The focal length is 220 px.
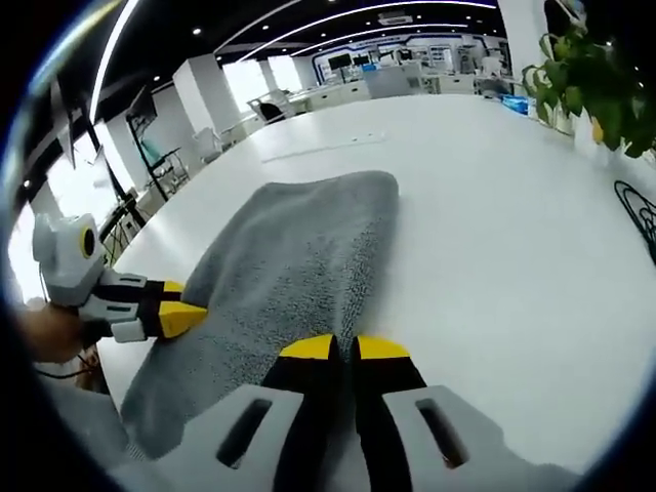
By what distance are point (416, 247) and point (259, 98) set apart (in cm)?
283.2

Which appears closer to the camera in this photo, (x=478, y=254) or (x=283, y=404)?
(x=283, y=404)

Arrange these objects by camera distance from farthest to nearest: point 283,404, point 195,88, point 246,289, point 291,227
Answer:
1. point 195,88
2. point 291,227
3. point 246,289
4. point 283,404

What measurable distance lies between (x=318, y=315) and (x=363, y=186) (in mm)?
126

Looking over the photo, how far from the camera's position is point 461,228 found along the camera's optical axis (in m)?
0.169

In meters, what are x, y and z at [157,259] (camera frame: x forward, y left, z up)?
(0.299, 0.339, -0.037)

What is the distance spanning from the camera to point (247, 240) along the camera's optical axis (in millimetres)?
203

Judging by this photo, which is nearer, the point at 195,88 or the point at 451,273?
the point at 451,273

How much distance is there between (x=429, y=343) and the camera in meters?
0.112

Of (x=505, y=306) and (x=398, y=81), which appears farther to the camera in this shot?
(x=398, y=81)

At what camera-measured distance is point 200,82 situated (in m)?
2.744

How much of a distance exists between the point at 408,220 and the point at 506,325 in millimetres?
127

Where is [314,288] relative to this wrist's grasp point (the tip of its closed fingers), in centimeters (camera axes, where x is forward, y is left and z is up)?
(1.4, 2.7, 2.3)

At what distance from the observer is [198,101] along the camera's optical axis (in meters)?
2.939

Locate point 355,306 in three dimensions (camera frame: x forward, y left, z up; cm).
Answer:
(12.5, -1.0, -4.0)

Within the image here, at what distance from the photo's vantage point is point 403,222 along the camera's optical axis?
0.194 metres

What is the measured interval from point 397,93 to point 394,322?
7.746ft

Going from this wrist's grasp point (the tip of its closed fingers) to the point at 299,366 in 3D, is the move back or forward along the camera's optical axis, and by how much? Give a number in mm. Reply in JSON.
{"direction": "back", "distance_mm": 51}

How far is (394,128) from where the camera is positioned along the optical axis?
40.7 centimetres

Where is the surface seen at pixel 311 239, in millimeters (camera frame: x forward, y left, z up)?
(176, 22, 1)

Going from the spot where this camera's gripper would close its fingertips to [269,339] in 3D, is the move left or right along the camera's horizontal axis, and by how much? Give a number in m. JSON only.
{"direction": "left", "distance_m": 0.057}

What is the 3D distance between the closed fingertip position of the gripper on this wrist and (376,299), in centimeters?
2.8

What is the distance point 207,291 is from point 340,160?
277mm

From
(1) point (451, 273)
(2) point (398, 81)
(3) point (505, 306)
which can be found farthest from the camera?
(2) point (398, 81)

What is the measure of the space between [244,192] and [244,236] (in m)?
0.194

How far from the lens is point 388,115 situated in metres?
0.509

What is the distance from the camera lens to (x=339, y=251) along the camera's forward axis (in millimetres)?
154
